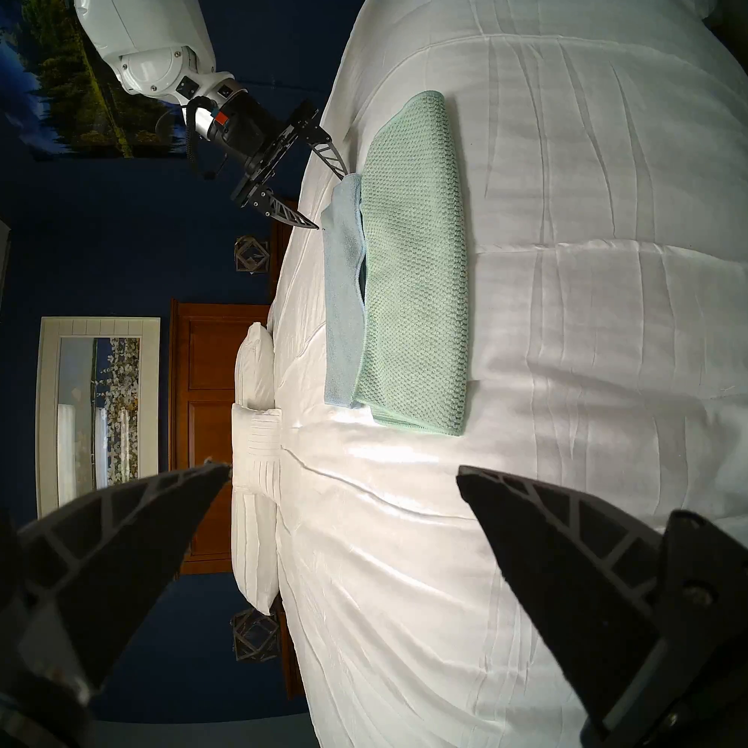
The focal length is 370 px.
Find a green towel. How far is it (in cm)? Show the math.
Location: (411, 380)
Edges: (410, 428), (419, 94)
Apparent size = √((419 - 410)² + (428 - 94)²) = 334 px
Actual size ≈ 28.2 cm
Distance = focal length · actual size / apparent size = 370 · 28.2 / 334 = 31.2 cm
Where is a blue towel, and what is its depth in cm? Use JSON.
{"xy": [344, 242], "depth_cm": 45.4}
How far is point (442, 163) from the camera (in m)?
0.271
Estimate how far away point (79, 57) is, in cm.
82.3
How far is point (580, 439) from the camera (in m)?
0.231
